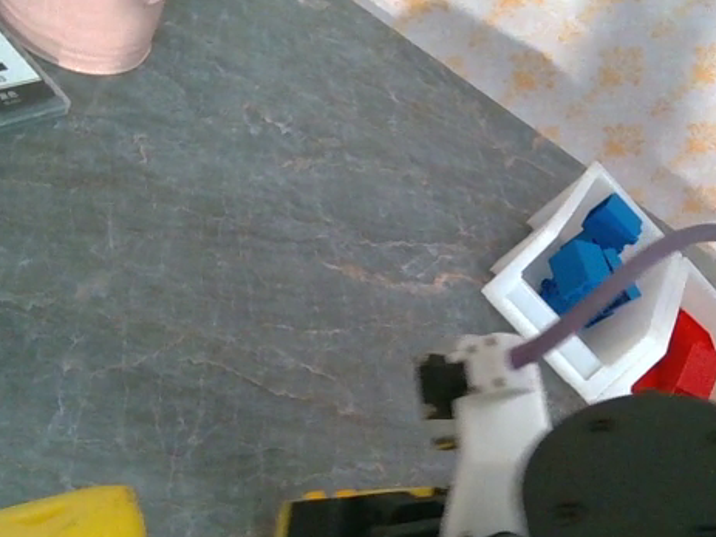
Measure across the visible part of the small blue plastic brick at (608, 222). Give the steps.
Actual size: about 4.2 cm
Edge pixels: (596, 207), (627, 244)
Apparent size = sqrt((627 - 596)^2 + (244 - 207)^2) = 48 px
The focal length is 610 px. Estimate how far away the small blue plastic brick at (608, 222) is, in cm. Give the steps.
Depth = focal length * actual size / apparent size = 610 * 4.2 / 48 = 53.4 cm
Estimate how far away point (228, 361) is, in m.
0.341
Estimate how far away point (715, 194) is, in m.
0.763
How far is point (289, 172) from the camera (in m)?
0.435
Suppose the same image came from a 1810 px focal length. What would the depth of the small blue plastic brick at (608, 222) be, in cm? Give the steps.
Depth = focal length * actual size / apparent size = 1810 * 4.2 / 48 = 158.4 cm
